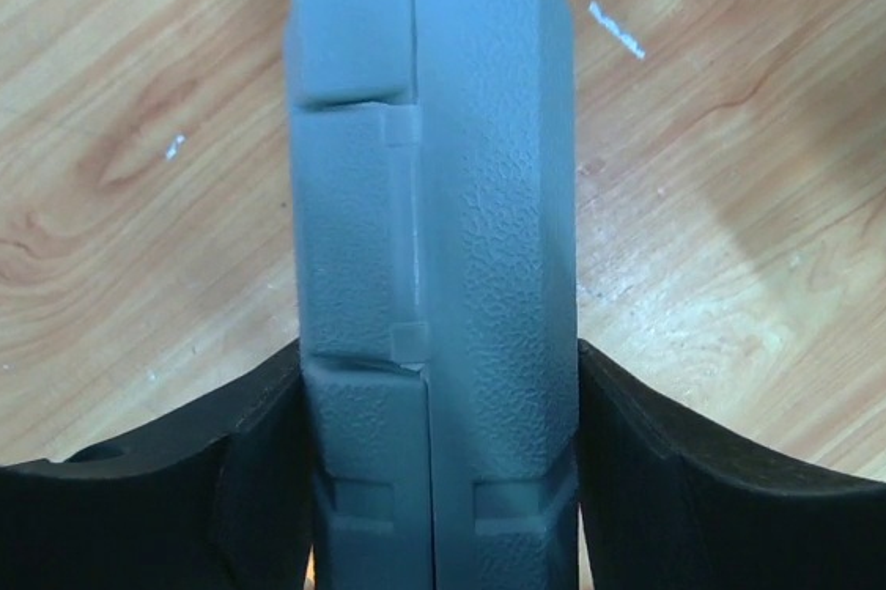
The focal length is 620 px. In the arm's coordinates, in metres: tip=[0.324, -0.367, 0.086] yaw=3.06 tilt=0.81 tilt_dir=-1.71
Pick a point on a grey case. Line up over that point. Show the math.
Grey case: pixel (428, 49)
Going straight down, the gripper lands at: (450, 344)
Offset right in the image ≈ -0.007 m
Offset up in the image ≈ 0.057 m
Image right, in the arm's axes = (cos(yaw), sin(yaw)) = (cos(3.06), sin(3.06)) = (-0.997, 0.082)
Image up, in the arm's axes = (-sin(yaw), cos(yaw)) = (-0.082, -0.997)
Move = offset right * image right + offset up * image up = -0.007 * (-0.997, 0.082) + 0.057 * (-0.082, -0.997) = (0.002, -0.057) m
Target = tip + move = (0.324, -0.367) + (0.002, -0.057) = (0.326, -0.424) m
Length of the move = sqrt(0.002^2 + (-0.057)^2) = 0.057 m
Lined up to begin with (within 0.02 m)? 0.057 >= 0.02, so no
